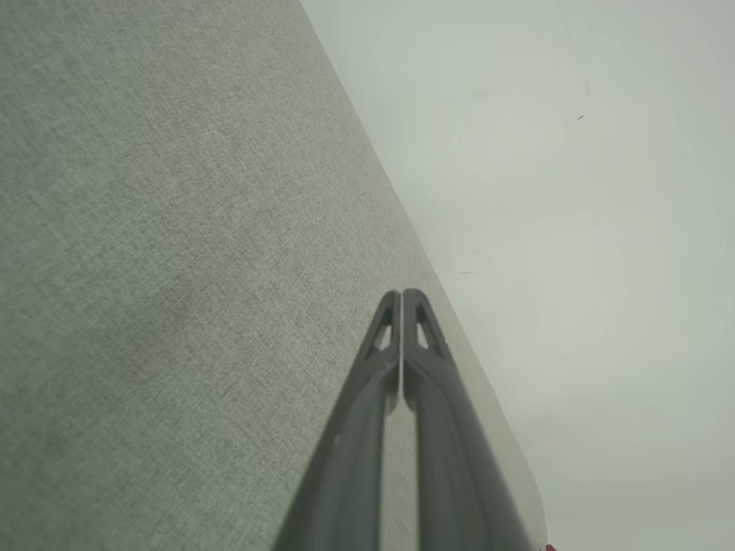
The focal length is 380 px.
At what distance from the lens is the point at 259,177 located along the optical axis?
0.772 feet

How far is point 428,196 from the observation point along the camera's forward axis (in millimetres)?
536

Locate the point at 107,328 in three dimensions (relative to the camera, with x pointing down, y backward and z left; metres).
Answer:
(0.020, -0.141, 0.096)

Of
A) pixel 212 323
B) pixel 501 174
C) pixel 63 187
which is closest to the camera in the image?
pixel 63 187

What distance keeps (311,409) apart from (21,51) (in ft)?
0.66

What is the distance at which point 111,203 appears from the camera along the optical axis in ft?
0.51

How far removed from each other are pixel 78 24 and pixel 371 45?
1.383ft

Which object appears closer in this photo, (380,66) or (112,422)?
(112,422)

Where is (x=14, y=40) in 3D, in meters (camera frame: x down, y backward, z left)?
(-0.090, -0.145, 0.135)

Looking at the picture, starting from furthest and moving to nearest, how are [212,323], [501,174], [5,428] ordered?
[501,174] → [212,323] → [5,428]

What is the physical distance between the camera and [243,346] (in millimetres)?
188

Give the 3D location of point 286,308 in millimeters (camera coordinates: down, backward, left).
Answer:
(20, -220, 47)

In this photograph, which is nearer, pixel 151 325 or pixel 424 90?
pixel 151 325

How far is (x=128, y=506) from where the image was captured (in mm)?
130

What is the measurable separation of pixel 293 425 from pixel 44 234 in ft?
0.45

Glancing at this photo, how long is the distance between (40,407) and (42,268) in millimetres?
46

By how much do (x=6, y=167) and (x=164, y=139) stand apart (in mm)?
69

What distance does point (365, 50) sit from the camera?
519 millimetres

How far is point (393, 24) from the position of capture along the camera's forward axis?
495mm

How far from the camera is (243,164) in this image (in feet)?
0.75

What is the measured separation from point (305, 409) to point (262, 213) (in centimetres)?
11.8

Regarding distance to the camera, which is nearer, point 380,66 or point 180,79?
point 180,79

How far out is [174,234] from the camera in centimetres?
17.6
